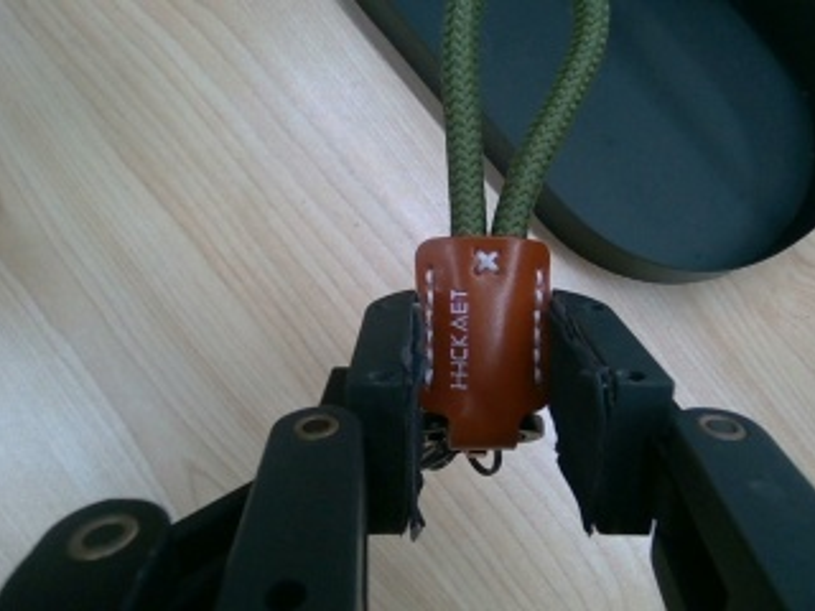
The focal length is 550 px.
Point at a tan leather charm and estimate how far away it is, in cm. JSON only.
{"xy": [480, 273], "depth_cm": 8.4}
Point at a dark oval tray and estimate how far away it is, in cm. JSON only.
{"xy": [709, 159], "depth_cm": 25.7}
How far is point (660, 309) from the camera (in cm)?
24.6
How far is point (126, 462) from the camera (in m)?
0.225
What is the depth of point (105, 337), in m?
0.232
